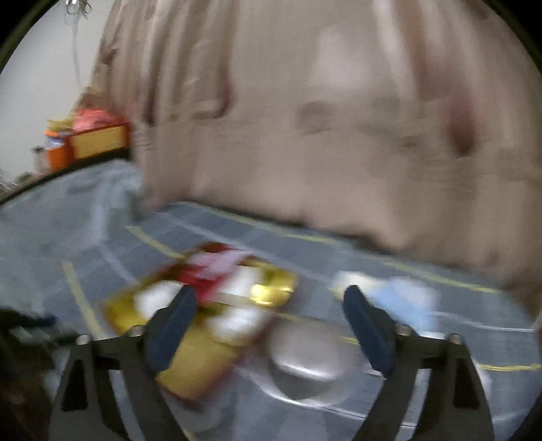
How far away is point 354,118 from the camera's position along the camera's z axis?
368 millimetres

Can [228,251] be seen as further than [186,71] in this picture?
No

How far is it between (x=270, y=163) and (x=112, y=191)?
0.738 metres

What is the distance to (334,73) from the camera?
33.7 cm

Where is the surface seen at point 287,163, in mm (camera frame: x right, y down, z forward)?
(41, -153, 462)

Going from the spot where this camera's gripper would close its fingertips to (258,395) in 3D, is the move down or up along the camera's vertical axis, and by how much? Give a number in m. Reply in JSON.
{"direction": "down", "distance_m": 0.143}

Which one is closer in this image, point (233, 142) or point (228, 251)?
point (228, 251)

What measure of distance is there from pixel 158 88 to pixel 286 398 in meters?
0.761

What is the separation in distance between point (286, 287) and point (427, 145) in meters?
0.354

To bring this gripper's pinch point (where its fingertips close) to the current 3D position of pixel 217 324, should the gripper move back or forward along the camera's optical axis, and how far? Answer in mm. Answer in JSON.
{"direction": "forward", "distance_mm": 102}

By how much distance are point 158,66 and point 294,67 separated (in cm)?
46.7

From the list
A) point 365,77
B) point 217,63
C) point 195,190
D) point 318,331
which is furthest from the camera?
point 195,190

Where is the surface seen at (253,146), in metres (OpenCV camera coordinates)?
(-0.038, -0.201, 0.469)

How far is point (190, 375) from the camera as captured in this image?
186mm

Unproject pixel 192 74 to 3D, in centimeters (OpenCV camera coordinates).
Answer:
(-23.2, -46.8, 46.7)

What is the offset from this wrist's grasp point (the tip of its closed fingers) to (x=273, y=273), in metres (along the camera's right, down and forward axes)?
(0.005, 0.029, 0.179)

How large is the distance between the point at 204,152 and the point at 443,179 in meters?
0.608

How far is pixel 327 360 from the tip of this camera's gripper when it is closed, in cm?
12.7

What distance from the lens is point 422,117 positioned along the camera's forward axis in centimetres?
26.0

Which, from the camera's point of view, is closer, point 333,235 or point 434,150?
point 434,150

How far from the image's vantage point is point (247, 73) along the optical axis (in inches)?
15.44

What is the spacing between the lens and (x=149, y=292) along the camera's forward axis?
0.763 ft

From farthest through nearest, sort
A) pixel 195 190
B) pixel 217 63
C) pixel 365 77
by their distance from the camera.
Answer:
pixel 195 190, pixel 217 63, pixel 365 77

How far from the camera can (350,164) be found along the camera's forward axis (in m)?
0.408

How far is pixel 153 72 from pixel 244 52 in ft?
1.147

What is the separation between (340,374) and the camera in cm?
17.8

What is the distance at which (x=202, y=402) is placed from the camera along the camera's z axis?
158 mm
